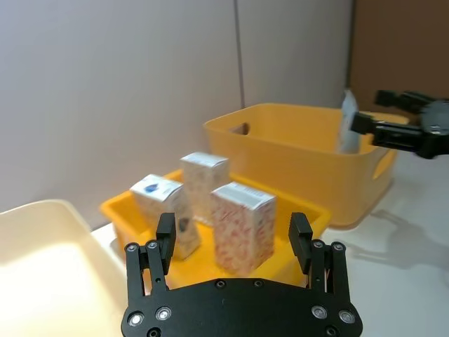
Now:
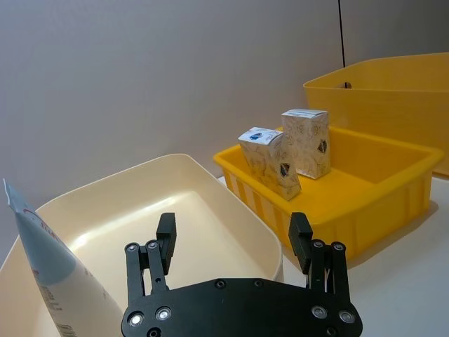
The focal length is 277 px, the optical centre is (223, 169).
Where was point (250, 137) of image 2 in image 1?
[145, 188]
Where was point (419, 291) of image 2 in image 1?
out of view
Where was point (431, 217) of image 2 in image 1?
hidden
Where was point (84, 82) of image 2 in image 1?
out of view
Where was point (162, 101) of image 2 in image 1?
[32, 134]
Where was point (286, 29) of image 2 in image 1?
[188, 66]
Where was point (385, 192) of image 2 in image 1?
[286, 262]
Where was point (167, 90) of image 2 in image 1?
[40, 122]
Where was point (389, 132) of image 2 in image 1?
[284, 181]
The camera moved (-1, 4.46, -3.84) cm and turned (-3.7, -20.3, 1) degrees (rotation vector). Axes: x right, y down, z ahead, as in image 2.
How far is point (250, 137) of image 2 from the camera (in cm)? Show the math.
Match in image 1: (145, 188)
Lens distortion: small
Without the rotation = (145, 188) rotated by (3.7, 20.3, -1) degrees = (245, 170)
Disparity in y = 170 - 137 = 33 px
Pixels from centre = 170 - 169 = 1 px
Depth = (focal length × move down - pixels from centre × move ahead) / disparity = (277 × 4.46 - 1 × (-3.84)) / 33 = (1235.42 - (-3.84)) / 33 = 1239.26 / 33 = 37.6 cm
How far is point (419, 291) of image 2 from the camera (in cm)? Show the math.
Match in image 1: out of view, so can't triangulate
Depth by eye ≈ 23.4 cm
